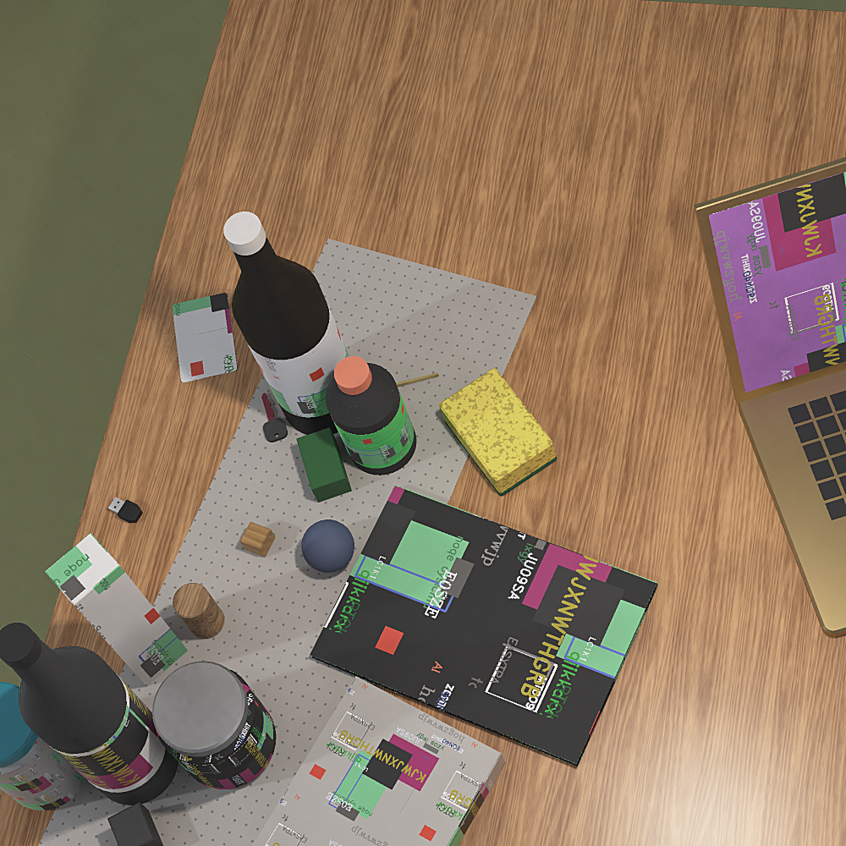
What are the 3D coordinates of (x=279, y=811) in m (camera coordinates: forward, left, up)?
(1.661, 0.118, -0.319)

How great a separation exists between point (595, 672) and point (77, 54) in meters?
1.71

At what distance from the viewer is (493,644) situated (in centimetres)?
171.2

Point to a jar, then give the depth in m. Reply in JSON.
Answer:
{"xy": [214, 725], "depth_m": 1.622}

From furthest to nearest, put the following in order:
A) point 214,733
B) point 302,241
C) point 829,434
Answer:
1. point 302,241
2. point 829,434
3. point 214,733

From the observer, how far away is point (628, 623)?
1.70 meters

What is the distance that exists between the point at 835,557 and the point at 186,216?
2.329 feet

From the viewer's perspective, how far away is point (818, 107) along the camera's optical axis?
1903mm

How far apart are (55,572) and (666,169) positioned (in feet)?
2.29

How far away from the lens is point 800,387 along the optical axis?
1.77 m

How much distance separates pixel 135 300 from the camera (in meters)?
2.85

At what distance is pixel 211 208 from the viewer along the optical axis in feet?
6.46

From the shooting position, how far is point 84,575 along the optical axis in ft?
5.22

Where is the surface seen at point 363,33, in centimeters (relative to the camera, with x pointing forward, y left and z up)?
(203.0, 6.0, 39.0)

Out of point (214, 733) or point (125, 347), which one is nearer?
point (214, 733)

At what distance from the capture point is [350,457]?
181.2cm

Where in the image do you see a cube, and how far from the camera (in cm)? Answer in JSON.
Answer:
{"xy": [257, 539], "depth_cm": 177.9}

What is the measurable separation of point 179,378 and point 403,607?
1.070 ft

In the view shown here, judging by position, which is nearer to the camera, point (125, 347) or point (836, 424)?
point (836, 424)
